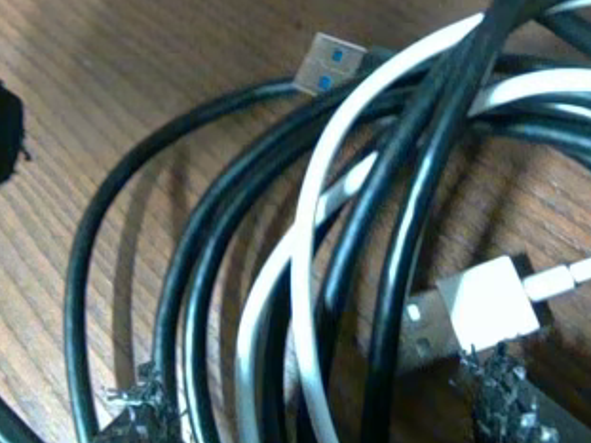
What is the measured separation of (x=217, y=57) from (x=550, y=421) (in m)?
0.11

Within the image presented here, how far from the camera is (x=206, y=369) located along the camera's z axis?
0.371 ft

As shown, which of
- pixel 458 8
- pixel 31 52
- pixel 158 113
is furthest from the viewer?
pixel 31 52

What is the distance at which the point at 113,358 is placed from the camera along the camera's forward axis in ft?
0.44

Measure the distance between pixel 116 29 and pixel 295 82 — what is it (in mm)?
56

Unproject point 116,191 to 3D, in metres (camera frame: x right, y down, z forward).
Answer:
(-0.040, -0.007, 0.139)

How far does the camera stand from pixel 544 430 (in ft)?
0.24

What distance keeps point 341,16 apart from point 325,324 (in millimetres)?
73

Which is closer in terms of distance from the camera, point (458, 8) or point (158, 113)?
point (458, 8)

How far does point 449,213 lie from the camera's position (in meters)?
0.12

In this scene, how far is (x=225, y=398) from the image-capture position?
0.12 metres

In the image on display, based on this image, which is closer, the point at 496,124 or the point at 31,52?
the point at 496,124

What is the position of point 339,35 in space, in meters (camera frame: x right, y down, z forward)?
(0.010, -0.041, 0.133)

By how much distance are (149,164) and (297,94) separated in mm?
39

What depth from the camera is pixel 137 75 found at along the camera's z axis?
151mm

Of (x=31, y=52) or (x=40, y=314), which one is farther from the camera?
(x=31, y=52)

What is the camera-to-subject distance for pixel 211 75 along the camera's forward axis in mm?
143

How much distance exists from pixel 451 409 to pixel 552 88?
0.06 meters

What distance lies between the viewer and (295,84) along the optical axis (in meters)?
0.13

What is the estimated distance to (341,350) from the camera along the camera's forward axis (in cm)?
11.7

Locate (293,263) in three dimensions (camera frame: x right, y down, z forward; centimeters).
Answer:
(0.0, 0.6, 9.3)

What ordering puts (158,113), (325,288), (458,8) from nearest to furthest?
(325,288) → (458,8) → (158,113)

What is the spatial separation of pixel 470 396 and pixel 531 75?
55 mm
